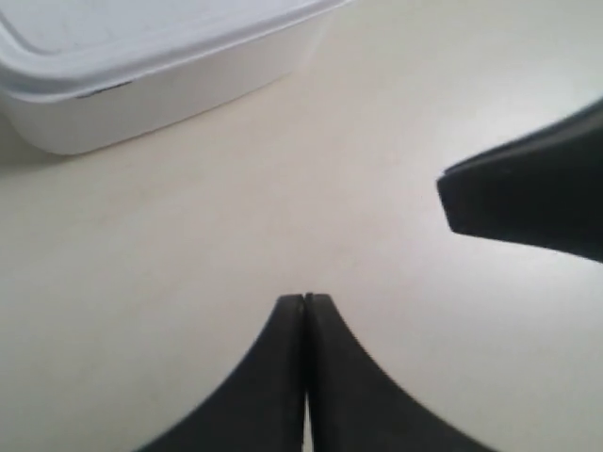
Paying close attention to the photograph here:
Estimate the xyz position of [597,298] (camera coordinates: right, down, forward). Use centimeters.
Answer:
(19.1, 6.0, 30.0)

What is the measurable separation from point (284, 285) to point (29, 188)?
5.01 inches

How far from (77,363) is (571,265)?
0.958 ft

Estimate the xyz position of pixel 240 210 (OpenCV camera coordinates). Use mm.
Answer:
(-31, 3, 245)

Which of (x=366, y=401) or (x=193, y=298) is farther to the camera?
(x=193, y=298)

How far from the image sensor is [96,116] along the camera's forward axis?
7.90 inches

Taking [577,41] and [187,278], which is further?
[577,41]

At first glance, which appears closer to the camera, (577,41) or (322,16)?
(322,16)

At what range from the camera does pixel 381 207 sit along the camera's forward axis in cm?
27.6

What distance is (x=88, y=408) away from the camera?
0.610 ft

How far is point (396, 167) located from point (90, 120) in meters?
0.178

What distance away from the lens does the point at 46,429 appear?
0.586ft

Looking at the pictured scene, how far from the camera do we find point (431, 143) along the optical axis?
0.314 metres

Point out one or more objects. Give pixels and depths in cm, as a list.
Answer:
- container [141,66]: 19.1 cm

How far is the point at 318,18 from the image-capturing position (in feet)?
0.807

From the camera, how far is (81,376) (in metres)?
0.190

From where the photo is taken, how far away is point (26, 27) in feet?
0.585

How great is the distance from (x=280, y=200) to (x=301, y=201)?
0.012m
